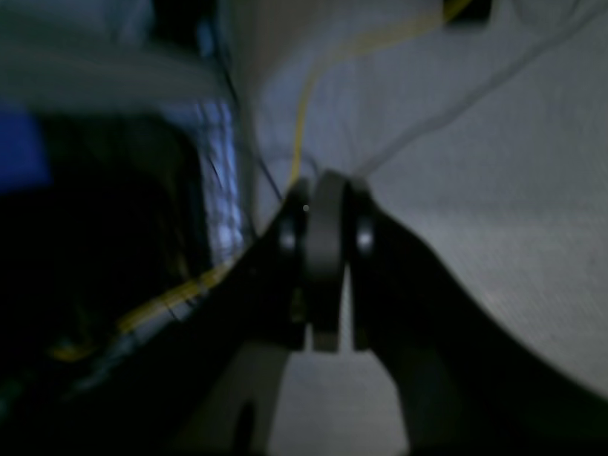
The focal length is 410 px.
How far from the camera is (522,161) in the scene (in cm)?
70.7

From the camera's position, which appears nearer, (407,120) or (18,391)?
(18,391)

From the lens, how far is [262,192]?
2.511 ft

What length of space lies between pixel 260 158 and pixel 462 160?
36.6 centimetres

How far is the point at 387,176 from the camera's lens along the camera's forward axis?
0.736 meters

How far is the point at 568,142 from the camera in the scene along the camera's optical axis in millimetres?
691

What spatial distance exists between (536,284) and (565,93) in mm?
365

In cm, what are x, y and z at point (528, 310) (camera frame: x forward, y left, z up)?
(79.6, -46.3, -17.0)

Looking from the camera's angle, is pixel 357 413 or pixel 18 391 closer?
pixel 18 391

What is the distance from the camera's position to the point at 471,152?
0.710 metres

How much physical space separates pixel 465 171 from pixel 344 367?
0.480m

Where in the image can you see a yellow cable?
(310,87)

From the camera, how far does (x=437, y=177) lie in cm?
73.0

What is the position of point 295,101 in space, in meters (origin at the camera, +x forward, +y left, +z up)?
(0.709, 0.012, 0.219)

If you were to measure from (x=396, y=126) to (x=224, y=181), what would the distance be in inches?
12.50

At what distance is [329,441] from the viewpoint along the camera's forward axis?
944 millimetres

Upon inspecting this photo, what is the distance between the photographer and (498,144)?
701mm
